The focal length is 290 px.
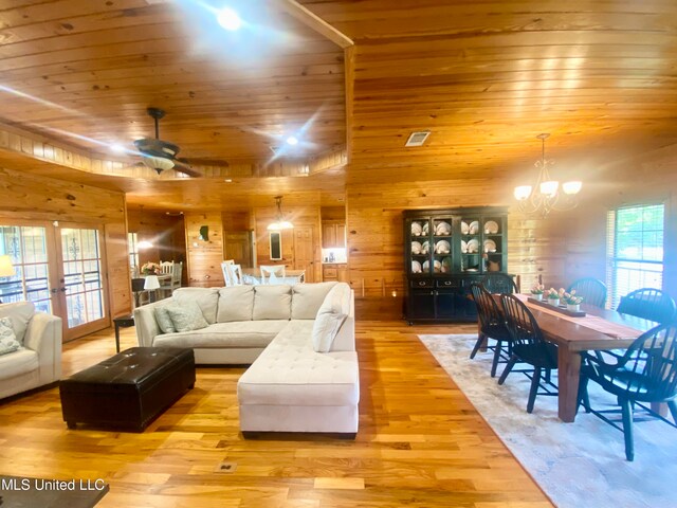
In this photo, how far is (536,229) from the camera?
211 inches

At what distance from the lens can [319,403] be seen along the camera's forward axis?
7.16 feet

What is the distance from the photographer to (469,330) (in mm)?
4750

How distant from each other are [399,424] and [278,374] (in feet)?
3.50

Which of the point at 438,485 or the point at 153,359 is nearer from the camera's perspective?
the point at 438,485

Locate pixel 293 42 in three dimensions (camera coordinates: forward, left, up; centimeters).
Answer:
(179, 27, 128)

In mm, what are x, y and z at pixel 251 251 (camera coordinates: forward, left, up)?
(8797, 2607, 79)

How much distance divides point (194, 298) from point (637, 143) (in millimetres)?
5736

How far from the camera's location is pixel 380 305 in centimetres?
566

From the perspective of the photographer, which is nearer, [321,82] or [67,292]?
[321,82]

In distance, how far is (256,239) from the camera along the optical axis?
8555 mm

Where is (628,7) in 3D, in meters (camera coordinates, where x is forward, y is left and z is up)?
(1.43, -1.41, 1.20)

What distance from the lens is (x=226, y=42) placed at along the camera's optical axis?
177 centimetres

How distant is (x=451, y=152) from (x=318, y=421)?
3.30 metres

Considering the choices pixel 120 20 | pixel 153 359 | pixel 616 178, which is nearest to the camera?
pixel 120 20

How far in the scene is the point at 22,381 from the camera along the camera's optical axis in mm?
2871

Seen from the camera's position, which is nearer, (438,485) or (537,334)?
(438,485)

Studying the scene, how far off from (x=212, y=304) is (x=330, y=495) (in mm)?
2914

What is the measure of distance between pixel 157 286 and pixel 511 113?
16.0 feet

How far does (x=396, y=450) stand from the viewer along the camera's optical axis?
2105 mm

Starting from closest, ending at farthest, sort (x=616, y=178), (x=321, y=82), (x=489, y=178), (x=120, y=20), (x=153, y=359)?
(x=120, y=20) < (x=321, y=82) < (x=153, y=359) < (x=616, y=178) < (x=489, y=178)

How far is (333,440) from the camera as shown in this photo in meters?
2.21

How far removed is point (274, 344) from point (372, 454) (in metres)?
1.34
